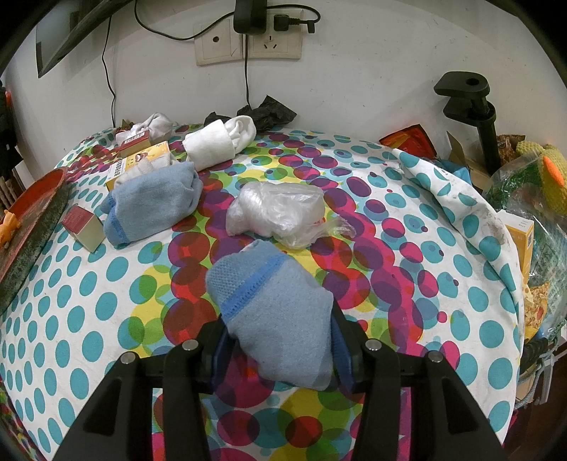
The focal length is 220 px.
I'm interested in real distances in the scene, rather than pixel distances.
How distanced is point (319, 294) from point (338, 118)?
291 millimetres

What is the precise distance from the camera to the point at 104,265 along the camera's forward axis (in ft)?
0.483

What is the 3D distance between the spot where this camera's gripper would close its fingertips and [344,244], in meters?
0.069

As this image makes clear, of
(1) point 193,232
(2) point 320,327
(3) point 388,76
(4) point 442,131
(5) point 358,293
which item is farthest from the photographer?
(4) point 442,131

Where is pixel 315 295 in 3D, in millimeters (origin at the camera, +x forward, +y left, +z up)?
(96, -16, -23)

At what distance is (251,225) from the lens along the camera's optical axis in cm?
15.3

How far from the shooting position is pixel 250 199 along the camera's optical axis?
0.144 m

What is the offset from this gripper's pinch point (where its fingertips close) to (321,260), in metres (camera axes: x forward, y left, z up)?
(0.022, -0.028, 0.025)

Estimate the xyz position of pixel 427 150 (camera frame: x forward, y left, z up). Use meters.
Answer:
(0.256, -0.229, 0.146)

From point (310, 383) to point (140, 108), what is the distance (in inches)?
21.20

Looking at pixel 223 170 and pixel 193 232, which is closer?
pixel 193 232

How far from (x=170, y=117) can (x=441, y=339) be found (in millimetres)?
512

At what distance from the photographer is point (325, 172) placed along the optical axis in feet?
0.741

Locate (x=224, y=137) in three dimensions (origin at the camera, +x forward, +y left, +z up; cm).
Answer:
(20.8, 5.9, 11.5)

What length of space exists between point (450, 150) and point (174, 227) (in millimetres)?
401

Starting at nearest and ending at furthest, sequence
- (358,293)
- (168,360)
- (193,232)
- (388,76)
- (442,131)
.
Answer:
(168,360), (358,293), (193,232), (388,76), (442,131)

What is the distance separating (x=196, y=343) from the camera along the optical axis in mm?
76

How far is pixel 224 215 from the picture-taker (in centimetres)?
18.2

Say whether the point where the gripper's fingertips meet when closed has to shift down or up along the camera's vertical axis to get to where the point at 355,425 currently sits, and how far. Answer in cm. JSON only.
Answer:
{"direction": "down", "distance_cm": 6.0}

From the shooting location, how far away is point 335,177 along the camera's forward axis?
219 millimetres

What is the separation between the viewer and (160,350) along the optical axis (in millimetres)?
109

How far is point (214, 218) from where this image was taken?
180mm

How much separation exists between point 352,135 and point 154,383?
1.187 feet

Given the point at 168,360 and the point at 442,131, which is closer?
the point at 168,360

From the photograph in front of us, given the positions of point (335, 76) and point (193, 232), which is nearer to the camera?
point (193, 232)

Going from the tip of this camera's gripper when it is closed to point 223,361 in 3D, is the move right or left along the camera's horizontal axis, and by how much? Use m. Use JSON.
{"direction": "left", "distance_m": 0.024}

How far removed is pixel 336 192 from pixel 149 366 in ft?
0.657
